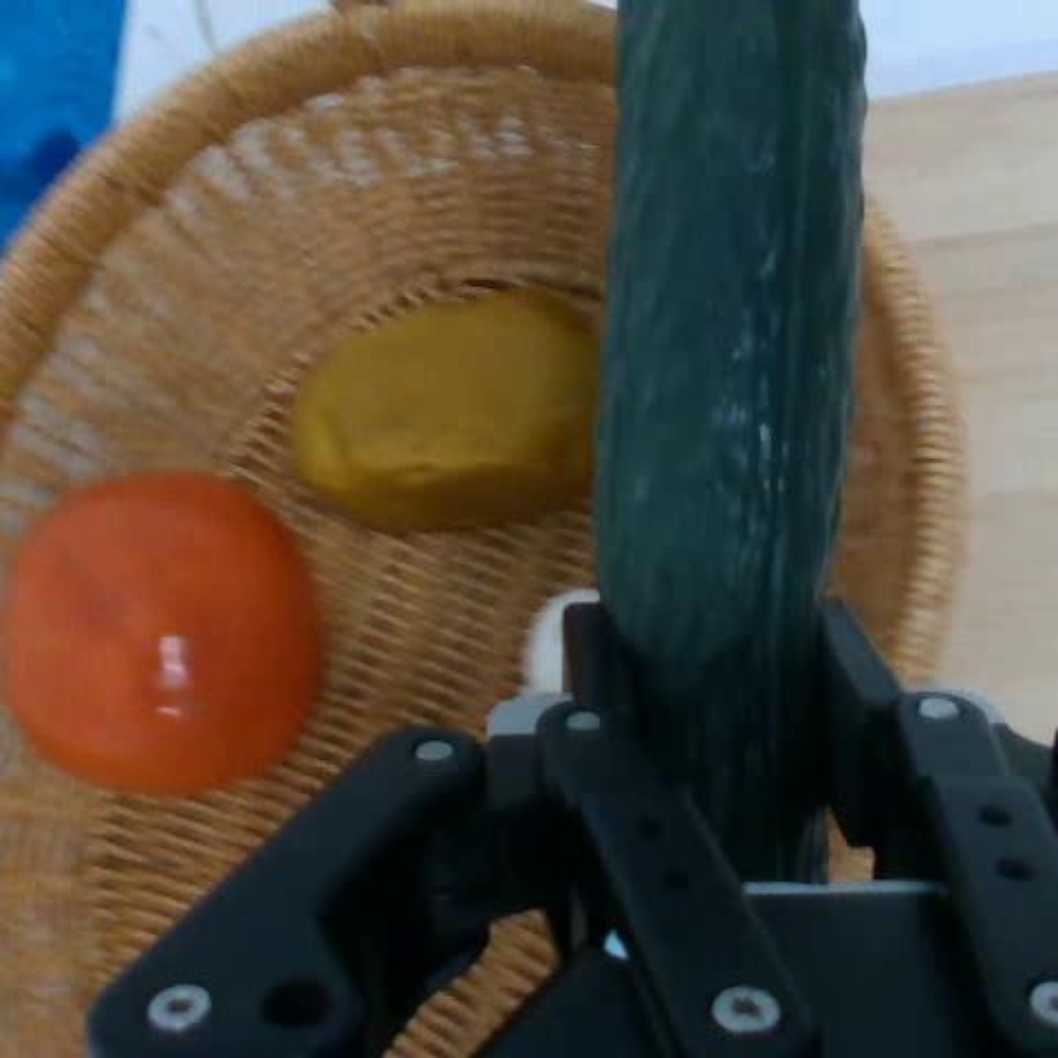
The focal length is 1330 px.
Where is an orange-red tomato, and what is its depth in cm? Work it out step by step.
Position in the image: (162, 629)
Edge pixels: (159, 474), (159, 794)
Size in the image = 794 - 474 = 320 px
True size ~ 8.4 cm
Depth = focal length * true size / size in the image = 1330 * 8.4 / 320 = 34.9 cm
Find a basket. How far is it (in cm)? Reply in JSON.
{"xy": [29, 333], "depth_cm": 36.7}
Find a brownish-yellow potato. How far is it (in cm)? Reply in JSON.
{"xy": [448, 411], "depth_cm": 32.4}
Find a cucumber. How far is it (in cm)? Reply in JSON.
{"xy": [726, 419], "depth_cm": 17.2}
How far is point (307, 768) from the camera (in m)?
0.38
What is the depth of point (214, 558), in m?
0.34
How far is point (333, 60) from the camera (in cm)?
35.1
